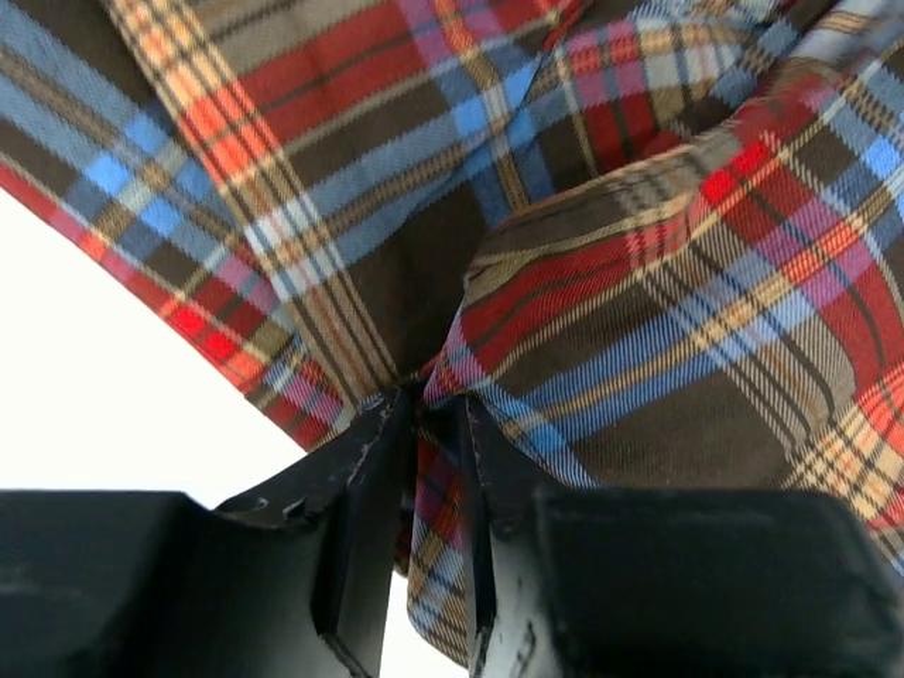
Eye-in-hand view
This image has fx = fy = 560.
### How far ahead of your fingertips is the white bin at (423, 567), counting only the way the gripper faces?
not in this picture

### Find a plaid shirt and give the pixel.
(678, 325)

